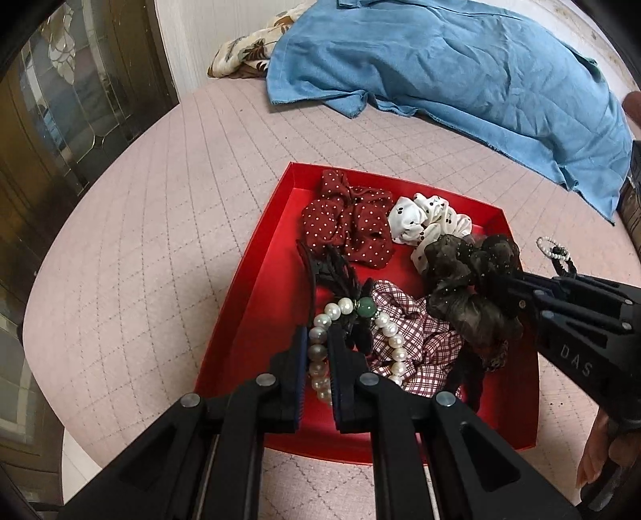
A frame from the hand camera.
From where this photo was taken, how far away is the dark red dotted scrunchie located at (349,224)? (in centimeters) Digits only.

19.9

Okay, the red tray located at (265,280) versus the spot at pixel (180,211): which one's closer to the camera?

red tray located at (265,280)

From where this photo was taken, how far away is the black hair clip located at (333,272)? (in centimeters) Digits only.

16.1

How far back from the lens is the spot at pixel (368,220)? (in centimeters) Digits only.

19.3

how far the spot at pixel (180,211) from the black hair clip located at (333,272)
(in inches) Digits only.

7.8

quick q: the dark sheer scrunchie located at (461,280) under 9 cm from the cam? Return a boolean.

False

